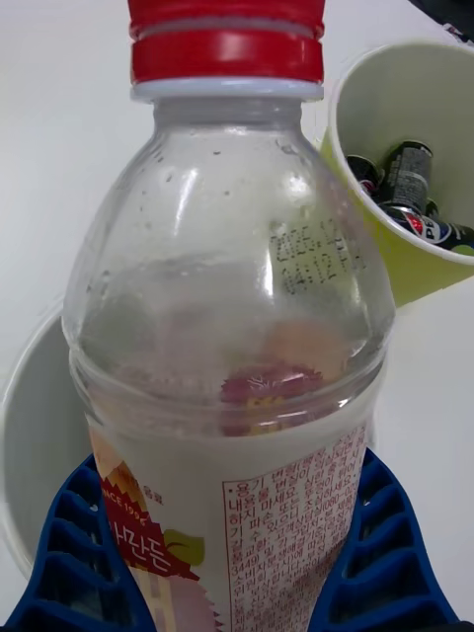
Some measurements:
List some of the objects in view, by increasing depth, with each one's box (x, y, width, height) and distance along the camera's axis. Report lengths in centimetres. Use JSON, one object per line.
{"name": "black soda can", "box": [381, 205, 93, 51], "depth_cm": 32.6}
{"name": "yellow bucket", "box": [321, 41, 153, 264], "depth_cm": 36.1}
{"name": "black soda can", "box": [377, 140, 56, 74], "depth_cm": 38.6}
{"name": "black soda can", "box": [347, 155, 33, 41], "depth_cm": 39.9}
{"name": "black soda can", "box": [424, 198, 15, 22], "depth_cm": 41.4}

